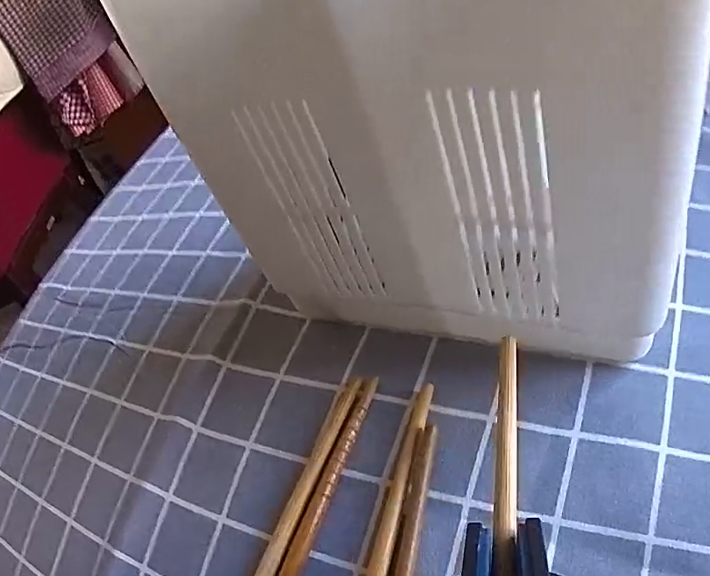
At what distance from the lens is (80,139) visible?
49.96 inches

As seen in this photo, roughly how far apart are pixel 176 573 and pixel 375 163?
0.134m

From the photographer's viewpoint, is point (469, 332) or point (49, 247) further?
point (49, 247)

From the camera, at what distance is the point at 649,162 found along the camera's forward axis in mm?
95

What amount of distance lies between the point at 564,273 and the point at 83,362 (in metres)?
0.216

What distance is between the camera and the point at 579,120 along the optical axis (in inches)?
3.78

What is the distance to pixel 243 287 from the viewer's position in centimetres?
23.1

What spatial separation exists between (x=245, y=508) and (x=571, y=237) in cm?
12.2

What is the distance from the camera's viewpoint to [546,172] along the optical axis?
110 millimetres

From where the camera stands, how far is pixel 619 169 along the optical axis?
0.100 meters

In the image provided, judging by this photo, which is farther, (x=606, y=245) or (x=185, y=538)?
(x=185, y=538)

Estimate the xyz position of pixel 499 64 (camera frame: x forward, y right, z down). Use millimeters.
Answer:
(95, 24, -42)

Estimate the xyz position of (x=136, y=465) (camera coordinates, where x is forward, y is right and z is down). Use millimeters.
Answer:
(190, -84, 60)

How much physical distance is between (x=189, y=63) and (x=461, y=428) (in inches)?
4.86

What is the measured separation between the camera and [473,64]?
9.7 centimetres

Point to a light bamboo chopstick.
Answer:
(506, 435)

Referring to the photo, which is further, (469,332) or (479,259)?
(469,332)

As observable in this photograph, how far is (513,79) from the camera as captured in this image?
0.314 ft
